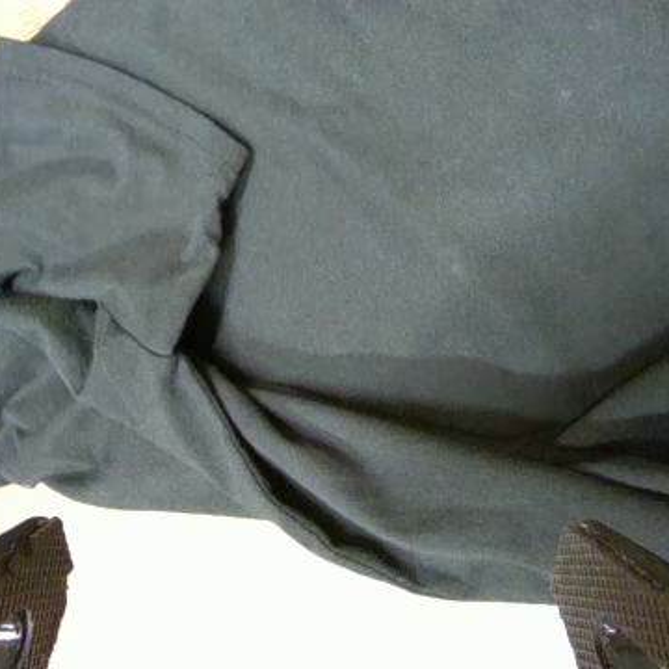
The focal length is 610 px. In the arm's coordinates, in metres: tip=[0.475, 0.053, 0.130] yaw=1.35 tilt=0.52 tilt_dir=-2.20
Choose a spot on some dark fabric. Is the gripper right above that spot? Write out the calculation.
Dark fabric: at (359, 272)
Where the gripper would land: (495, 353)
Gap right in the image ≈ -0.053 m
Gap up in the image ≈ 0.026 m
Image right, in the arm's axes = (cos(yaw), sin(yaw)) = (cos(1.35), sin(1.35)) = (0.219, 0.976)
Image up, in the arm's axes = (-sin(yaw), cos(yaw)) = (-0.976, 0.219)
Move = gap right × image right + gap up × image up = -0.053 × (0.219, 0.976) + 0.026 × (-0.976, 0.219) = (-0.037, -0.046) m
New position = tip + move = (0.475, 0.053) + (-0.037, -0.046) = (0.438, 0.007) m
Length of the move = √((-0.037)² + (-0.046)²) = 0.059 m
Lined up (within 0.02 m)? 0.059 ≥ 0.02, so no
